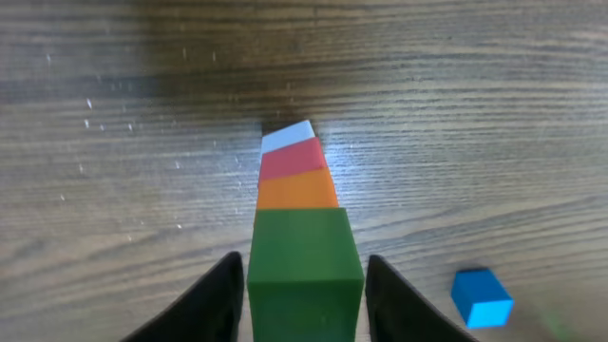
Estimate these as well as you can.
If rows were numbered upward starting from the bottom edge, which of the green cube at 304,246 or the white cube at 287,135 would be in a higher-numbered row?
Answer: The white cube
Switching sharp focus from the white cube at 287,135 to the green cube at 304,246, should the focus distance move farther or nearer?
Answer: Nearer
